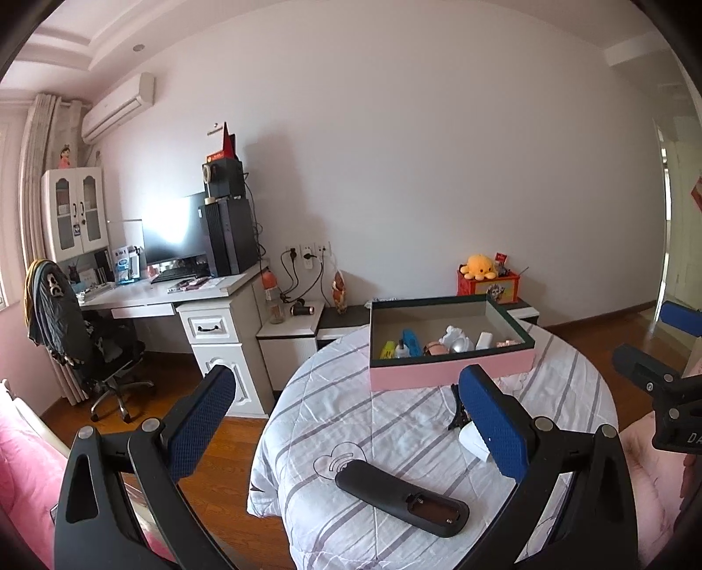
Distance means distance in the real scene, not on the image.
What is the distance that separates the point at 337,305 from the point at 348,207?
540 mm

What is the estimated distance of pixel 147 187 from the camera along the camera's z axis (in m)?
1.434

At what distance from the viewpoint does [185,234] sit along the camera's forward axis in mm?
1363

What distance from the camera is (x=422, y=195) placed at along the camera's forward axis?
1377 mm

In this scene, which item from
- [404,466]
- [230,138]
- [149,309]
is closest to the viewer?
[404,466]

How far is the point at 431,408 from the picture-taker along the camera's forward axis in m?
0.340

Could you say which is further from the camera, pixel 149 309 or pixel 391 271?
pixel 391 271

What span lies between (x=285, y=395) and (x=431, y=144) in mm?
1437

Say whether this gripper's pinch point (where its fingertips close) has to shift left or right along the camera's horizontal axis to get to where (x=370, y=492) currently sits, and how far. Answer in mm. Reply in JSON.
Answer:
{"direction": "right", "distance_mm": 27}

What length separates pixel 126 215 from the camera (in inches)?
59.13

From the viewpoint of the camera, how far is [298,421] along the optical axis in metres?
0.345

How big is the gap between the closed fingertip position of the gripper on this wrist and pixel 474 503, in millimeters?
231

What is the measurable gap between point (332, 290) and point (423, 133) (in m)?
1.038

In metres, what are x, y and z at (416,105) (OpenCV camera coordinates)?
(0.404, -1.033, 1.227)

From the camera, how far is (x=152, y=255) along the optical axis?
1.409 m

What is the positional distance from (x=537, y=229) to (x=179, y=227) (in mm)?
2202

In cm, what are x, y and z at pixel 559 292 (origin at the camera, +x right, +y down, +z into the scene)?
(153.3, 2.3, 148.0)

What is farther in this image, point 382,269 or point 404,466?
point 382,269

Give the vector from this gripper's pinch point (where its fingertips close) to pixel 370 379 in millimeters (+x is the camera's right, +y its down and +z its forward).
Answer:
(42, 115, 300)

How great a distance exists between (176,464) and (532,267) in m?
1.897

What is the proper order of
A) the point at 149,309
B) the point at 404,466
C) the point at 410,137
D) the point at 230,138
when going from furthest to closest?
1. the point at 410,137
2. the point at 230,138
3. the point at 149,309
4. the point at 404,466

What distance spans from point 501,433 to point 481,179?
5.275 feet

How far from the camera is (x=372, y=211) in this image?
141.9cm

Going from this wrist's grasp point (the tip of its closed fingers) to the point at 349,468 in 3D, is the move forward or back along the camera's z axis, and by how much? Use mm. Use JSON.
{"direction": "forward", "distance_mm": 122}

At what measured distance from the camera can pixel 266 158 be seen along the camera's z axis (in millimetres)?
1361

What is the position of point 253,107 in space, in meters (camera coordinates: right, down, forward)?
(-0.538, -1.073, 1.271)

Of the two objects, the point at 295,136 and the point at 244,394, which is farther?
the point at 295,136
